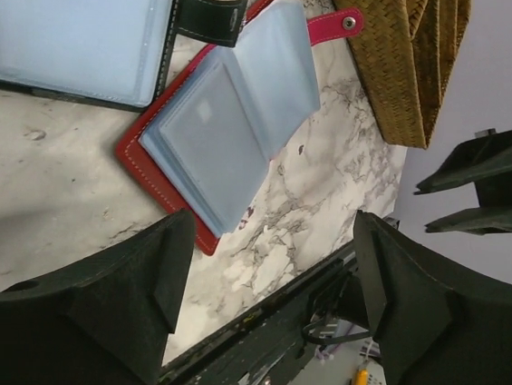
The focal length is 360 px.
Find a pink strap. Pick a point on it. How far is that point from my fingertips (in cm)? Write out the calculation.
Where the fingertips would meet: at (273, 219), depth: about 14.9 cm
Pink strap: at (343, 24), depth: about 26.6 cm
Ahead = object depth - fingertip depth = 26.6 - 14.9 = 11.7 cm
Right of the fingertips: about 4.8 cm
Down from the fingertips: about -13.1 cm
Total distance = sqrt(ahead^2 + right^2 + down^2) = sqrt(11.7^2 + 4.8^2 + (-13.1)^2) = 18.2 cm
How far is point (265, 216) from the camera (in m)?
0.29
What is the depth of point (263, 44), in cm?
21.5
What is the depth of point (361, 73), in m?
0.39
